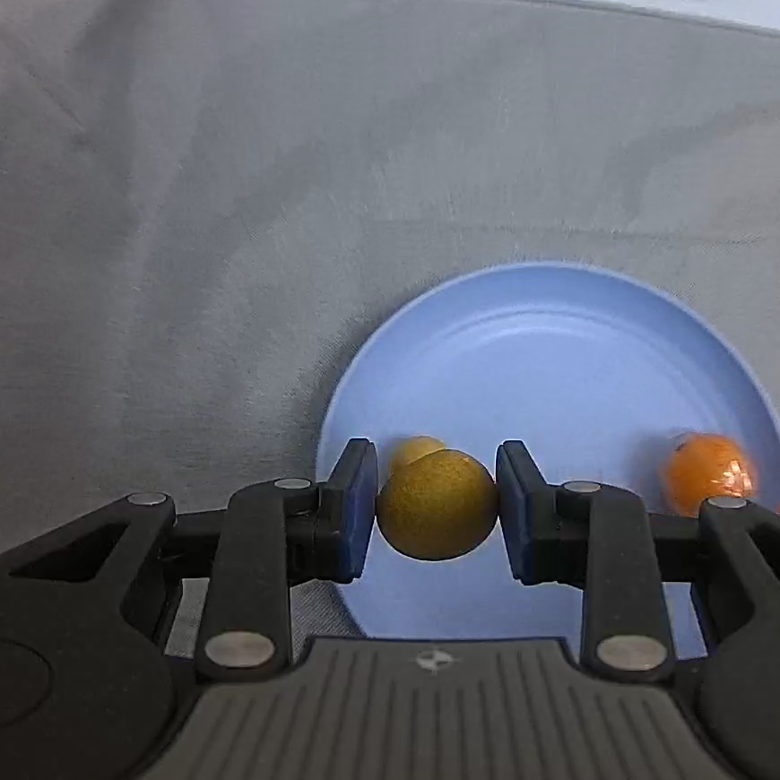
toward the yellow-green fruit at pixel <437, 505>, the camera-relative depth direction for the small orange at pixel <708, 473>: closer
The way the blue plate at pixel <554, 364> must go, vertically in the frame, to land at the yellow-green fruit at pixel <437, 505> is down.
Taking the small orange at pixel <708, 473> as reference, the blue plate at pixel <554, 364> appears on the left side in the photo.
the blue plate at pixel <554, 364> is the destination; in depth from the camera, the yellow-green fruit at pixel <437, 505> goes farther
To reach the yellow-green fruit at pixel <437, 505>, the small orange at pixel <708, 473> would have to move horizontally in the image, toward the left.
